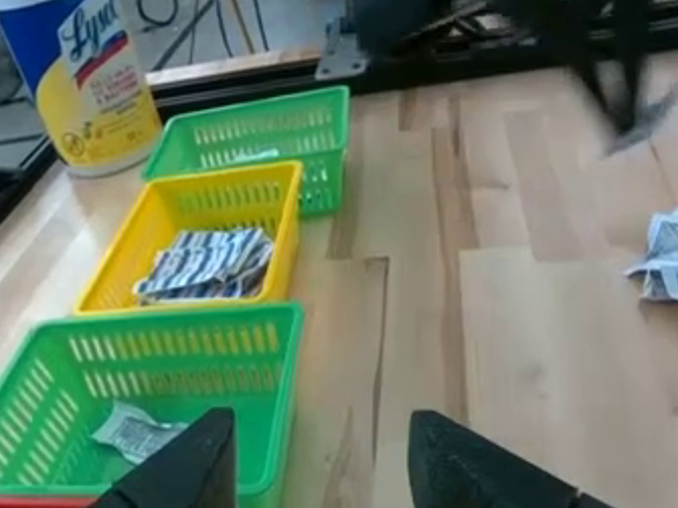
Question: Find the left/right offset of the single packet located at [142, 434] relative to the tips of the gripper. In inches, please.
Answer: left 3.0

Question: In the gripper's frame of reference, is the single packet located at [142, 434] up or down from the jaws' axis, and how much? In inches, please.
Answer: down 4.7

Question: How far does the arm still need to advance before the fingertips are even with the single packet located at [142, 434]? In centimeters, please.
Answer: 21.3

